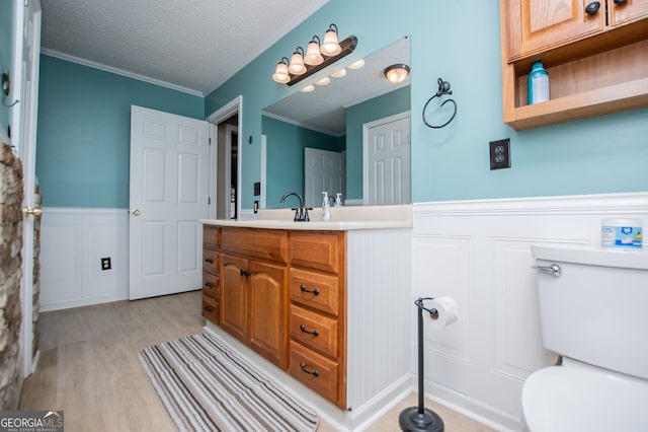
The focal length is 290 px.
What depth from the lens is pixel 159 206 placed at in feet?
10.3

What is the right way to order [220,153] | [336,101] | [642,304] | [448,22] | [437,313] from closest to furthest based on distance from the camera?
[642,304]
[437,313]
[448,22]
[336,101]
[220,153]

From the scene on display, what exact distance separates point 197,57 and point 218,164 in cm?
130

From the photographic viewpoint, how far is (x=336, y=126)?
1.90 m

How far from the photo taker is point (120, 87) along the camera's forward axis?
3061 mm

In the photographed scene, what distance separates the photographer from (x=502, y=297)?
1.20 m

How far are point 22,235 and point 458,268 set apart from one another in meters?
2.07

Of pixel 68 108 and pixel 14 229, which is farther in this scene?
pixel 68 108

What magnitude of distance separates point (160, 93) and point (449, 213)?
3.44 meters

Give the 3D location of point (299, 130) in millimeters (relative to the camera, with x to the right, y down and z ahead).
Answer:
(-188, -647, 2203)

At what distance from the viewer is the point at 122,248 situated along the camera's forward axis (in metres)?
3.06

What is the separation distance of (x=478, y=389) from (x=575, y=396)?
0.60m

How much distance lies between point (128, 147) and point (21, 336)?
2232 mm

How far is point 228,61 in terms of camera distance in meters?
2.82

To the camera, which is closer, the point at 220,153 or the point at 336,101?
the point at 336,101

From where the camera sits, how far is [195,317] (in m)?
2.51

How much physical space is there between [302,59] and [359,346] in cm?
192

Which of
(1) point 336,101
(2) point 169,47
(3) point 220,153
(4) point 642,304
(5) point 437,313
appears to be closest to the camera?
(4) point 642,304

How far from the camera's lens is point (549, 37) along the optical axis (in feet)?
3.24

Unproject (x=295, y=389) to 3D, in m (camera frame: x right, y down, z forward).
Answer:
(-0.14, 0.84, 1.41)

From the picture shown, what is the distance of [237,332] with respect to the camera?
1761 mm

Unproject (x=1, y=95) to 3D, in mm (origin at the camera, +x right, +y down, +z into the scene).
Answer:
(-1185, -441, 1070)

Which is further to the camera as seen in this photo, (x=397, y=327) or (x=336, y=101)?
(x=336, y=101)
